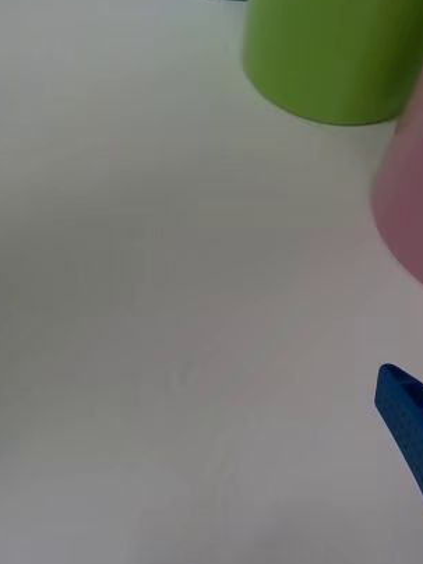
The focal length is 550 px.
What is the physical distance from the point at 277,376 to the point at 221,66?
262 millimetres

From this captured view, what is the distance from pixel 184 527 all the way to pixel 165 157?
23.6 cm

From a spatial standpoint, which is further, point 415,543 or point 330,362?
point 330,362

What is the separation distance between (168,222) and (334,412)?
0.152 m

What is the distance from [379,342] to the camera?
0.328 metres

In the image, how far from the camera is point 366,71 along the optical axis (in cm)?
36.8

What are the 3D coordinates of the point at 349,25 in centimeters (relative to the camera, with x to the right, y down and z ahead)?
(8.7, -16.2, 33.9)

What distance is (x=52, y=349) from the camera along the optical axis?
1.014ft

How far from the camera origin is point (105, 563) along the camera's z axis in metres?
0.262

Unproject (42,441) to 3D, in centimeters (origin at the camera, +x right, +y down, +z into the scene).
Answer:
(-8.7, 8.2, 28.5)

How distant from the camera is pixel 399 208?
337 mm

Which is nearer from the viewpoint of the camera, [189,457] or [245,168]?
[189,457]

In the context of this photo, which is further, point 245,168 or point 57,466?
point 245,168

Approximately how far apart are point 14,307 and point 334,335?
0.616ft

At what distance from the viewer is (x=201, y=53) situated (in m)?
0.445

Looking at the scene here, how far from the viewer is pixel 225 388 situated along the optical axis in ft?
1.008

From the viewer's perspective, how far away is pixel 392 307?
0.341m

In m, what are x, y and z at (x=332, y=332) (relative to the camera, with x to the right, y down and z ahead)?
(0.070, 0.029, 0.329)

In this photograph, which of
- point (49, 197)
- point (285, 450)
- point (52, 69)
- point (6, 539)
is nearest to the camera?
point (6, 539)

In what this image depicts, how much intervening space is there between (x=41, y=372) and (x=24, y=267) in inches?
2.75

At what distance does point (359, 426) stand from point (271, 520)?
68 mm

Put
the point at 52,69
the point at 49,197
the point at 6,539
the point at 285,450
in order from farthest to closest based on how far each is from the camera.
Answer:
the point at 52,69
the point at 49,197
the point at 285,450
the point at 6,539

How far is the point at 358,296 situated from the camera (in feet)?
1.124
